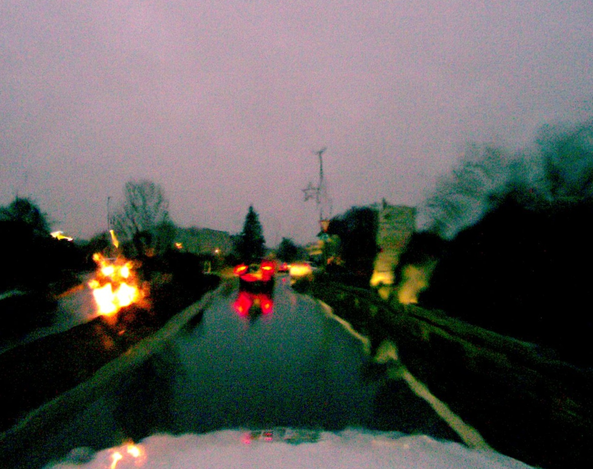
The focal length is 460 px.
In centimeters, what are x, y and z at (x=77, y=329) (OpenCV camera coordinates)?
(-439, 186, 885)

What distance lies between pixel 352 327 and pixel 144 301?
17.8ft

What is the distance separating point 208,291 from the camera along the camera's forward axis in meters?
20.2

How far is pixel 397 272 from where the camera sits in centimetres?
1295

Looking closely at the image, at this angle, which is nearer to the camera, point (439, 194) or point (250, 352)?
point (250, 352)

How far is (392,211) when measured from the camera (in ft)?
42.8

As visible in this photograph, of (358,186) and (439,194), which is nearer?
(439,194)

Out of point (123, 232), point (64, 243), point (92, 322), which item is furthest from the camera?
point (64, 243)

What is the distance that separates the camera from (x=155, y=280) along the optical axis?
1161 cm

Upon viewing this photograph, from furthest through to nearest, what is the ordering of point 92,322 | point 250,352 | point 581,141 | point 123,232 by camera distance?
point 123,232
point 92,322
point 581,141
point 250,352

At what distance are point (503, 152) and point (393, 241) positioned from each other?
16.6 feet

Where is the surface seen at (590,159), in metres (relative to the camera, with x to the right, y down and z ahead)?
(5.17, -1.30, 8.39)

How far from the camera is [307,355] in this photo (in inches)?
1065

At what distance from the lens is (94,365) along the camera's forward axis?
5943 mm

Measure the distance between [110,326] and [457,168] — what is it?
11.7 m

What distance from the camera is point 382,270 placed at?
12.9m

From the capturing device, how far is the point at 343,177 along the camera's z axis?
27.6m

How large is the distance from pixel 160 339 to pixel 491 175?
1197cm

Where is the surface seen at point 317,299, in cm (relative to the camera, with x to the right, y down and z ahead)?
(72, 234, 1647)

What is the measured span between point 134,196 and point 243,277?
525 inches

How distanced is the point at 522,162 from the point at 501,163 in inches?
27.9

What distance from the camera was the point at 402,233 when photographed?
12989 mm

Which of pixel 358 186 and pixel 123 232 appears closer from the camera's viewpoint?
pixel 123 232
